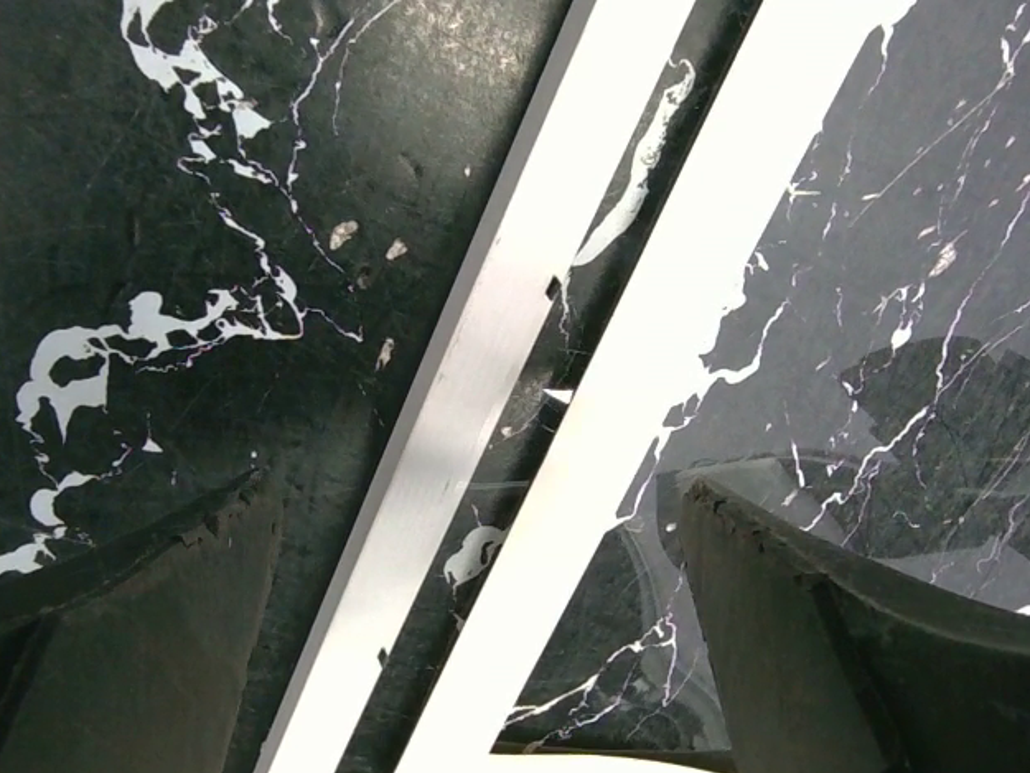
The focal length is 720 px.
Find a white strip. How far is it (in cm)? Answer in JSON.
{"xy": [617, 40], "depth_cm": 14.2}
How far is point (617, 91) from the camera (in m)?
0.145
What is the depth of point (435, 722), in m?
0.217
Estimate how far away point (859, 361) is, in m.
0.194
